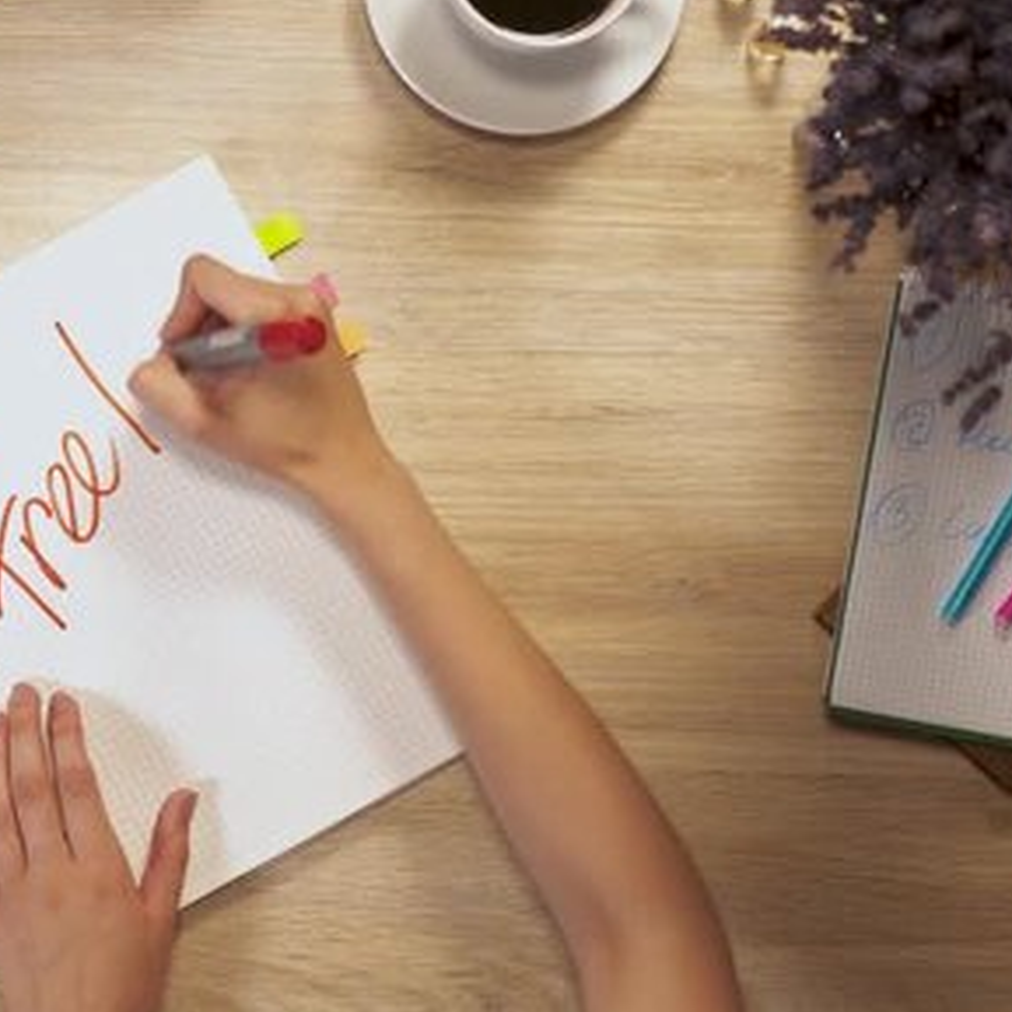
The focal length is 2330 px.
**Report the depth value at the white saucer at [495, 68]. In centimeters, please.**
approx. 107.0cm

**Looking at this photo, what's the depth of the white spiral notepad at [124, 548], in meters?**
approx. 1.074m

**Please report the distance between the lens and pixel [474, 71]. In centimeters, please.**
approx. 107.2cm

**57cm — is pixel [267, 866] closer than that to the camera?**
nope

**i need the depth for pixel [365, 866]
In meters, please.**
approx. 1.065m

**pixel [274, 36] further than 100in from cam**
nope

